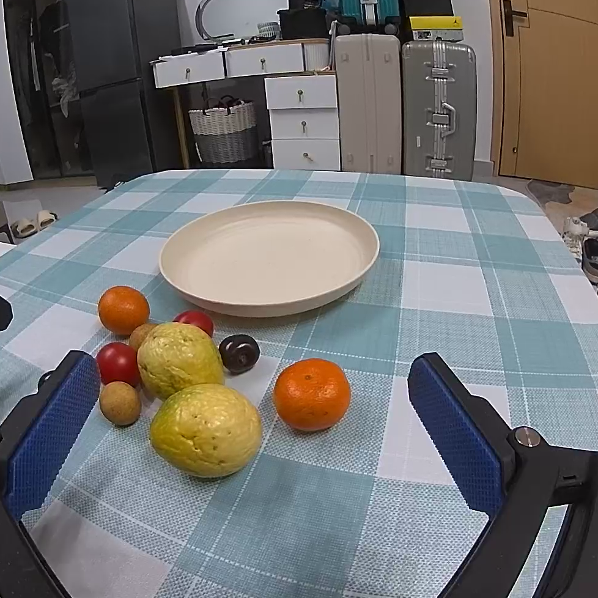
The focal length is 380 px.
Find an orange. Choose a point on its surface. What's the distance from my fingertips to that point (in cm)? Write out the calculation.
Where the fingertips would meet: pixel (257, 357), depth ≈ 12.9 cm
Orange: pixel (312, 394), depth ≈ 17.5 cm
Ahead = object depth - fingertip depth = 17.5 - 12.9 = 4.6 cm
Right of the fingertips ≈ 2.8 cm
Down from the fingertips ≈ 3.2 cm
Total distance = sqrt(ahead^2 + right^2 + down^2) = sqrt(4.6^2 + 2.8^2 + 3.2^2) = 6.3 cm
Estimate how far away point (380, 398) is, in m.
0.20
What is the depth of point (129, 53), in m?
1.80
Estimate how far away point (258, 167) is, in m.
1.98
